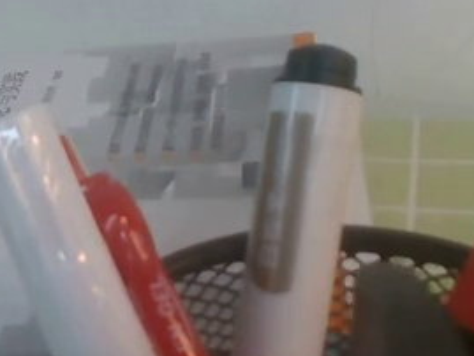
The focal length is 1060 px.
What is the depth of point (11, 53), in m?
0.53
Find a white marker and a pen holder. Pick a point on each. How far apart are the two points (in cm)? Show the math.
White marker: at (314, 140), depth ≈ 19.5 cm
Pen holder: at (208, 268), depth ≈ 21.3 cm
Offset across the image ≈ 3.1 cm
Depth offset = 21.3 − 19.5 = 1.8 cm
Straight-line distance = √(offset across the image² + depth offset²) = √(3.1² + 1.8²) = 3.6 cm
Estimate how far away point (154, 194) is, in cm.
30.5
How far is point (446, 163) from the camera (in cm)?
45.1
